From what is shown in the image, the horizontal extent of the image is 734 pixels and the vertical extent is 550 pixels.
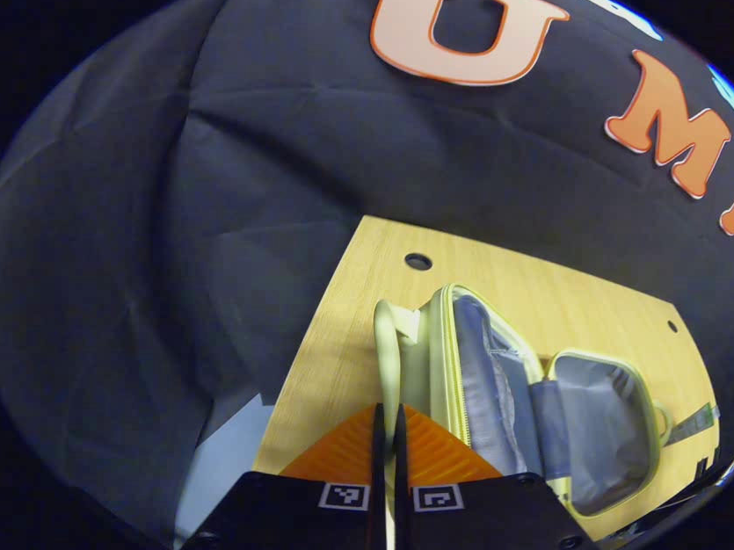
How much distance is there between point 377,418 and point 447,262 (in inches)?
19.92

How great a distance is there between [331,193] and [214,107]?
14.19 inches

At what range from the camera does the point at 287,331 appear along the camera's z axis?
2.676 feet

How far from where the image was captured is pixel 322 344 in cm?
37.5

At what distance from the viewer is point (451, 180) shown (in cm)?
54.0

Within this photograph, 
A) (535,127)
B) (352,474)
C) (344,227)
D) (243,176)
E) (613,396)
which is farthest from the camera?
(344,227)

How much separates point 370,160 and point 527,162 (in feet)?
1.051

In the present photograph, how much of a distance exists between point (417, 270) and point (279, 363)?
0.622 meters

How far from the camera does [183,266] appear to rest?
574 mm

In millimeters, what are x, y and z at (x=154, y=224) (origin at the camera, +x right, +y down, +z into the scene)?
(-440, -123, 449)

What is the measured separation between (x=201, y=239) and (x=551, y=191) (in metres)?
0.787

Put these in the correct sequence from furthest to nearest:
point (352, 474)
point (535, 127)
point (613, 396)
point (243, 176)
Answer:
1. point (243, 176)
2. point (535, 127)
3. point (613, 396)
4. point (352, 474)

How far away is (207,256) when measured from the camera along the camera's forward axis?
604 millimetres

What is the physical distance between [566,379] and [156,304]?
83.6cm

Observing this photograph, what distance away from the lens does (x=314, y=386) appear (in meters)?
0.318

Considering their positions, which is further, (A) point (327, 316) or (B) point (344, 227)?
(B) point (344, 227)

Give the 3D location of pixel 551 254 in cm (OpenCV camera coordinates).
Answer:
(47.6, -6.8, 61.6)

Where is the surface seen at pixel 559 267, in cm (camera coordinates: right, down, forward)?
(52.2, -3.0, 63.8)

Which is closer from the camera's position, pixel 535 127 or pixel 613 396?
pixel 613 396

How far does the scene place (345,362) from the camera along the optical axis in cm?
35.5

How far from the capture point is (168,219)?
1.583 ft

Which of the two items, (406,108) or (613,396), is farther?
(406,108)

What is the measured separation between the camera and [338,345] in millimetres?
379
